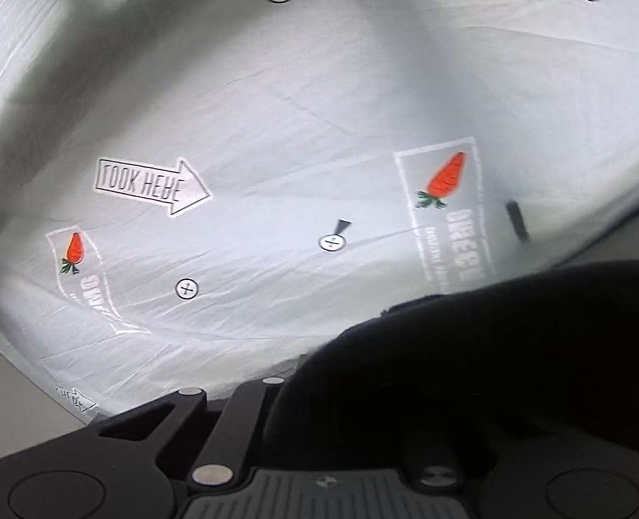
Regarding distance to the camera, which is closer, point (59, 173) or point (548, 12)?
point (548, 12)

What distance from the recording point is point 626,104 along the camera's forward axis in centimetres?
29.3

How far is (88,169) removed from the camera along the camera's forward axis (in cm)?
38.4

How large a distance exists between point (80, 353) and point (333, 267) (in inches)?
17.15

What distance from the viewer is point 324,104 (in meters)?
0.335

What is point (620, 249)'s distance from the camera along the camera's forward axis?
1.089 ft

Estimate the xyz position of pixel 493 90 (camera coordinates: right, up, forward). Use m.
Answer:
(0.162, 0.161, 0.308)

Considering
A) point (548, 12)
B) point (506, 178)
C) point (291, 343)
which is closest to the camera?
point (548, 12)

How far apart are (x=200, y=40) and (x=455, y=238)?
0.338 m

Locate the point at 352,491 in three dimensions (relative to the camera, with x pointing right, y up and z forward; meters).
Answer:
(0.005, -0.039, 0.055)

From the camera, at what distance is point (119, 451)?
6.2 cm

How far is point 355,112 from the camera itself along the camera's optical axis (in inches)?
13.25

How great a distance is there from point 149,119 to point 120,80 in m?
0.059

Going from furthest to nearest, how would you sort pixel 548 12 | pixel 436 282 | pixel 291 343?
pixel 291 343
pixel 436 282
pixel 548 12

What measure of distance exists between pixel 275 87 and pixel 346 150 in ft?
0.301

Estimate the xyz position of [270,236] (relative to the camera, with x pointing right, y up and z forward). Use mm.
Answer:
(-53, 25, 412)

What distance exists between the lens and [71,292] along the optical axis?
47.0 centimetres

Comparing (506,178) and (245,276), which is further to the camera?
(245,276)

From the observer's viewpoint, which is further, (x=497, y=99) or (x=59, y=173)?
(x=59, y=173)

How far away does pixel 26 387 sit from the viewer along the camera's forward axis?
0.499 meters

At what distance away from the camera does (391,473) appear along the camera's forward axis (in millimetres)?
60

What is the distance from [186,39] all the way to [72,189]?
0.231 metres
